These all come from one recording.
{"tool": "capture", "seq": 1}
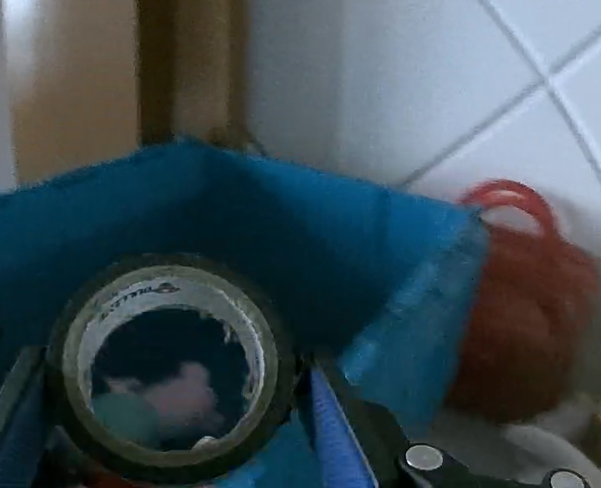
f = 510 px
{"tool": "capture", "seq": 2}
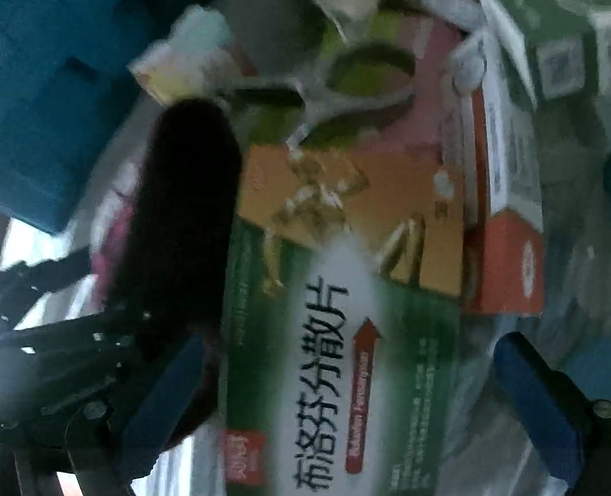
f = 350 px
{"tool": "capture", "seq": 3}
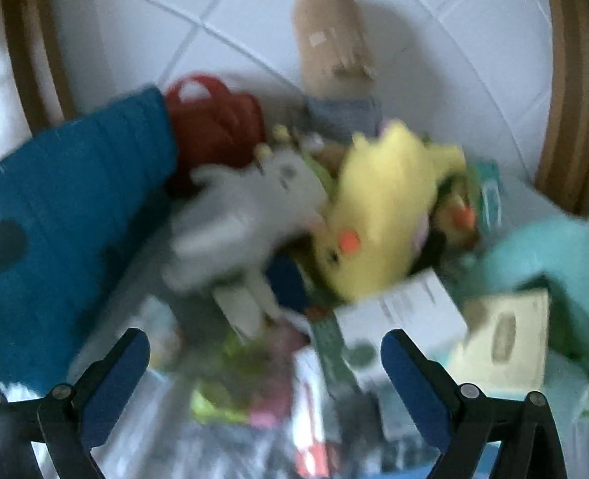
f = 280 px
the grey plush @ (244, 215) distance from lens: 313 millimetres
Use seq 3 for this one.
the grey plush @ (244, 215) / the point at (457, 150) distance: 378 millimetres
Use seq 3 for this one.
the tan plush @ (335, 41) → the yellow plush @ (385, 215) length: 368 millimetres
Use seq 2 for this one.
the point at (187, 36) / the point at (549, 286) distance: 264 millimetres
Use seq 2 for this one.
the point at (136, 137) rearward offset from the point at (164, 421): 233 millimetres
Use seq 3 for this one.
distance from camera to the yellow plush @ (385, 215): 277 millimetres
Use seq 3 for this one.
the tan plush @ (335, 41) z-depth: 422 millimetres
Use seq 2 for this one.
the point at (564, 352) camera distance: 119 millimetres
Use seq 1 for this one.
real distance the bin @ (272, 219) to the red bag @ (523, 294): 330 millimetres
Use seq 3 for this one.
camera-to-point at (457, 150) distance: 412 millimetres
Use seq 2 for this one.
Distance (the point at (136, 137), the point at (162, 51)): 141 millimetres
